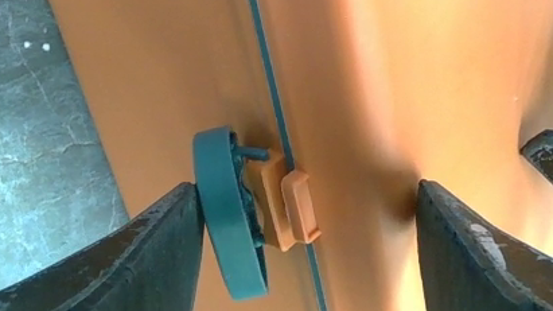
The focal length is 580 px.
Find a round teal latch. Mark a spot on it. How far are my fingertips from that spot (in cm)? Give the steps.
Where the fingertips would meet: pixel (307, 192), depth ~ 14.9 cm
Round teal latch: pixel (219, 156), depth ~ 14.4 cm
Forward = object depth - fingertip depth = 14.4 - 14.9 = -0.5 cm
Right of the fingertips ~ -2.2 cm
Down from the fingertips ~ -0.9 cm
Distance = sqrt(forward**2 + right**2 + down**2) = sqrt((-0.5)**2 + (-2.2)**2 + (-0.9)**2) = 2.4 cm
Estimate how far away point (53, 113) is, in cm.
23.4
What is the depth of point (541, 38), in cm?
19.8
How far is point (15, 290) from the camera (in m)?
0.08
